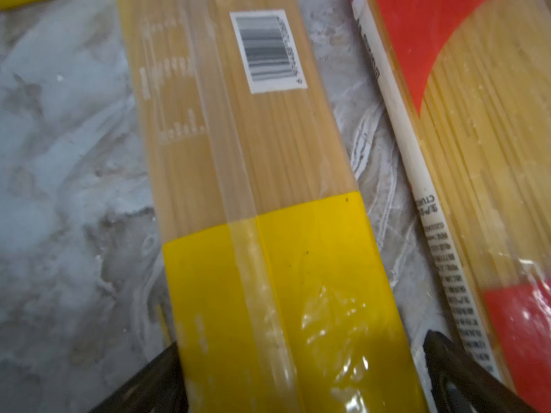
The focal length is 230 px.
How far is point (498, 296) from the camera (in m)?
0.09
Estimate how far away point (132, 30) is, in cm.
9.6
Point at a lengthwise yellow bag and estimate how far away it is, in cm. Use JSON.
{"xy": [292, 339], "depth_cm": 7.7}
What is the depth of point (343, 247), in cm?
8.7
